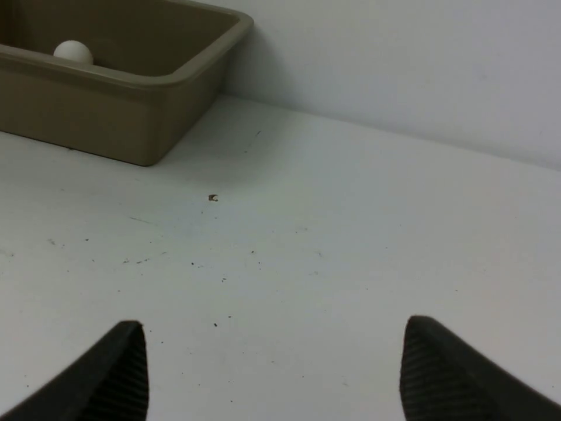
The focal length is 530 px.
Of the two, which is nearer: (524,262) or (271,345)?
(271,345)

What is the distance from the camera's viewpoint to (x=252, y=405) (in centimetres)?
28.1

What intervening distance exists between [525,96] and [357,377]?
37.2 centimetres

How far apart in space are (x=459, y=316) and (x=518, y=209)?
0.17m

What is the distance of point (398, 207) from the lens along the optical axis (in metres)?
0.46

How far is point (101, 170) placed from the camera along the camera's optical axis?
44.5cm

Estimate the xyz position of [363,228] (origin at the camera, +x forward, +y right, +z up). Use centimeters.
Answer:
(42.8, 6.6, -1.5)

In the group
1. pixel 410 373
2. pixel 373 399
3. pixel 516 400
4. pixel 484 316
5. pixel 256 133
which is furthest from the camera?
pixel 256 133

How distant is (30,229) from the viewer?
371mm

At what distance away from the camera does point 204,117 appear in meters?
0.56

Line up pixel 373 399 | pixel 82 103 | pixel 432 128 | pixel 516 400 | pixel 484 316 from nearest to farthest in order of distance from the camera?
pixel 516 400, pixel 373 399, pixel 484 316, pixel 82 103, pixel 432 128

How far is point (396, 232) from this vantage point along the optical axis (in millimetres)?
432

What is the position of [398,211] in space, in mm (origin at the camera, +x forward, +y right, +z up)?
(456, 100, -1)

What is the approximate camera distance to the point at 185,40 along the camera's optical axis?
574 mm

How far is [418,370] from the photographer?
0.353ft

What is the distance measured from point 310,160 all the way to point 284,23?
15.7 cm

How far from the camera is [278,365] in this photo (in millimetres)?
305

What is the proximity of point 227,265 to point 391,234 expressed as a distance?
0.460ft

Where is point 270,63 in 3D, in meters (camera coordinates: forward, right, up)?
(0.585, -0.011, 0.161)

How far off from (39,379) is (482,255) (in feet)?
1.07

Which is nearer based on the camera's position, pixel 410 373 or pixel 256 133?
pixel 410 373

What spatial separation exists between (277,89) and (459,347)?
0.53 meters

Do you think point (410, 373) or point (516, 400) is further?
point (410, 373)
